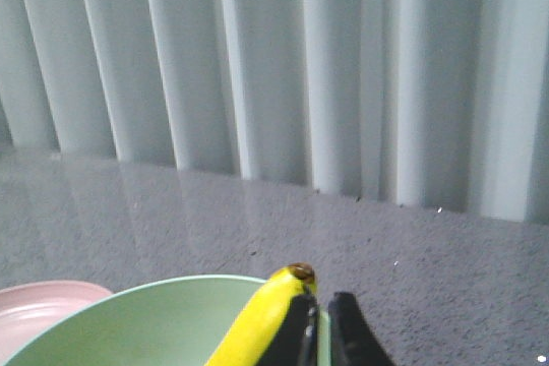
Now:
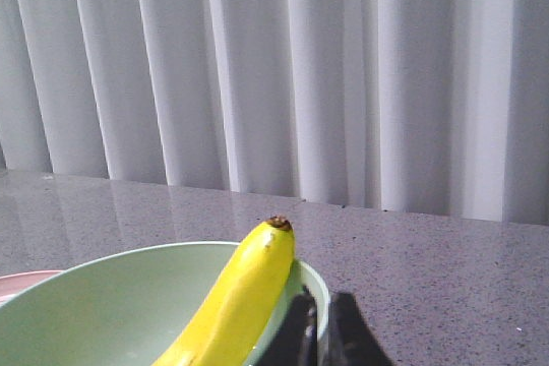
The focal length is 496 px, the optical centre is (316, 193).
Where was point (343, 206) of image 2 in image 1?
[357, 200]
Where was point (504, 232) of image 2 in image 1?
[526, 235]
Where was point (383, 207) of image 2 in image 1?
[399, 201]
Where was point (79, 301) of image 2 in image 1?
[90, 342]
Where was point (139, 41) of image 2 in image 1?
[144, 19]
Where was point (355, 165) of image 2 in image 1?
[370, 156]
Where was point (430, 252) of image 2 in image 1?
[448, 260]
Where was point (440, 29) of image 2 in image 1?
[465, 18]
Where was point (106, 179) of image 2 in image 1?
[114, 161]
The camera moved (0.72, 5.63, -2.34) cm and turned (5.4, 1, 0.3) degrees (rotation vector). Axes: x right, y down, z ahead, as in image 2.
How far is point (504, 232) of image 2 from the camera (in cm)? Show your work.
Same point in image 1: (526, 235)
Lens distortion: small
Without the rotation = (526, 235) rotated by (-5.4, -1, -0.3) degrees = (519, 281)
Disparity in y = 281 - 232 = 49 px
Pixels from centre = 281 - 193 = 88 px
Depth = (focal length * move down - pixels from centre * move ahead) / disparity = (496 * 5.63 - 88 * (-2.34)) / 49 = (2792.48 - (-205.92)) / 49 = 2998.4 / 49 = 61.2 cm
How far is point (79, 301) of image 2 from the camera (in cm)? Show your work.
Same point in image 1: (90, 342)
Lens distortion: small
Without the rotation = (90, 342) rotated by (-5.4, -1, -0.3) degrees = (72, 397)
Disparity in y = 397 - 301 = 96 px
Pixels from centre = 397 - 193 = 204 px
Depth = (focal length * move down - pixels from centre * move ahead) / disparity = (496 * 5.63 - 204 * (-2.34)) / 96 = (2792.48 - (-477.36)) / 96 = 3269.84 / 96 = 34.1 cm
